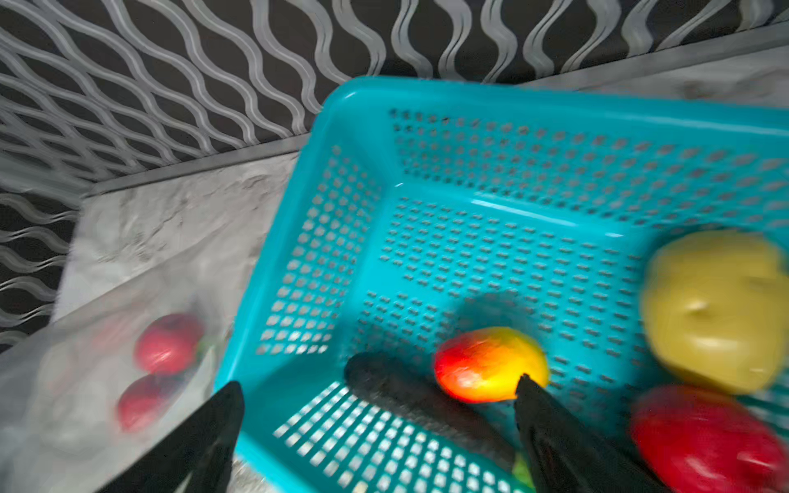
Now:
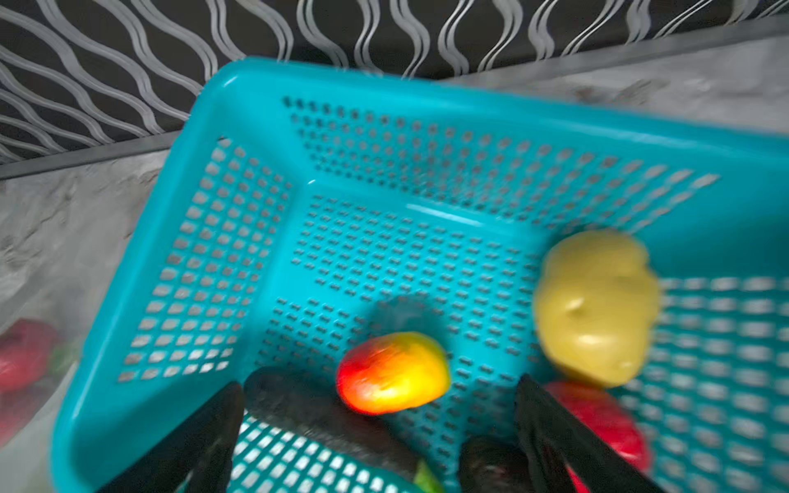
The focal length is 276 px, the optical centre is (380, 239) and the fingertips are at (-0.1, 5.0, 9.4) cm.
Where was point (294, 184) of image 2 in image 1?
[383, 187]
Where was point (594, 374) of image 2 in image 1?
[718, 378]
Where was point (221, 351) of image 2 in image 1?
[323, 335]
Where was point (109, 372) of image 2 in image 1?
[252, 344]
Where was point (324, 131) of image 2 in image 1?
[423, 138]
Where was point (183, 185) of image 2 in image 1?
[308, 188]
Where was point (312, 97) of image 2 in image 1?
[417, 108]
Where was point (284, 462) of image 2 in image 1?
[388, 438]
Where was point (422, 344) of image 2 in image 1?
[520, 339]
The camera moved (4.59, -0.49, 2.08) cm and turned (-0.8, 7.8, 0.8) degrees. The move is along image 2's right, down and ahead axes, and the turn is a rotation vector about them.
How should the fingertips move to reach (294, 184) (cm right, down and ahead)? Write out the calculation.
Match in image 1: (383, 187)
Lens distortion: small
With the camera's turn undone = (383, 187) rotated by (0.8, -7.8, -0.8) degrees = (344, 183)
Shift in x = 344 − 294 = 50 px
Pixels from centre = 344 − 380 = -36 px
Depth = (focal length × move right − pixels from centre × move ahead) ÷ shift = (276 × 4.59 − (-36) × 2.08) ÷ 50 = (1266.84 − (-74.88)) ÷ 50 = 1341.72 ÷ 50 = 26.8 cm
Right of the camera ≈ -8.3 cm
Down from the camera ≈ -5.0 cm
From the fingertips = (right, down, depth) − fingertips = (-8.3, -5.0, 26.8) − (-0.1, 5.0, 9.4) = (-8.2, -10.0, 17.4) cm
Between the fingers? no
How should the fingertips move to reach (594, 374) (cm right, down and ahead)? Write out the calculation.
Match in image 1: (718, 378)
Lens distortion: small
With the camera's turn undone = (718, 378) rotated by (0.8, -7.8, -0.8) degrees = (637, 351)
Shift in x = 637 − 594 = 43 px
Pixels from centre = 637 − 380 = 257 px
Depth = (focal length × move right − pixels from centre × move ahead) ÷ shift = (276 × 4.59 − 257 × 2.08) ÷ 43 = (1266.84 − 534.56) ÷ 43 = 732.28 ÷ 43 = 17.0 cm
Right of the camera ≈ 13.2 cm
Down from the camera ≈ 7.9 cm
From the fingertips = (right, down, depth) − fingertips = (13.2, 7.9, 17.0) − (-0.1, 5.0, 9.4) = (13.3, 2.9, 7.6) cm
Between the fingers? no
